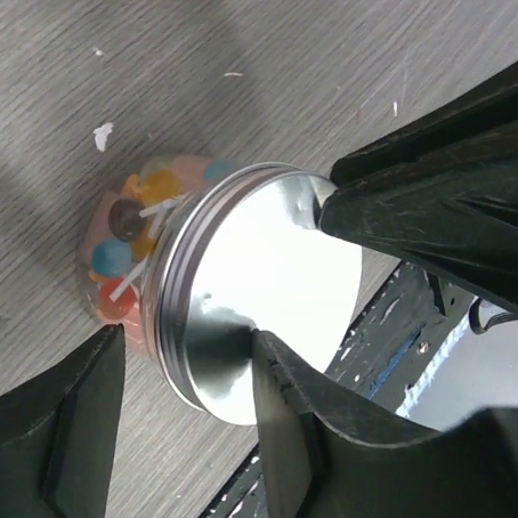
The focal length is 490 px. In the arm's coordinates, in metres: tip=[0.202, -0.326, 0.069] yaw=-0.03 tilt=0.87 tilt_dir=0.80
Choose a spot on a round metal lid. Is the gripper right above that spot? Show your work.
Round metal lid: pixel (249, 273)
Going straight down, the gripper lands at: (185, 336)
Error right in the image ≈ 0.013 m
Error up in the image ≈ 0.019 m
Image right, in the arm's axes = (cos(yaw), sin(yaw)) = (cos(-0.03), sin(-0.03)) = (1.000, -0.030)
Image up, in the arm's axes = (-sin(yaw), cos(yaw)) = (0.030, 1.000)
Move = error right × image right + error up × image up = 0.013 × (1.000, -0.030) + 0.019 × (0.030, 1.000) = (0.014, 0.019) m
Target = tip + move = (0.202, -0.326) + (0.014, 0.019) = (0.216, -0.307) m
Distance to move = √(0.014² + 0.019²) = 0.024 m
Lined up (within 0.02 m)? 0.024 ≥ 0.02, so no
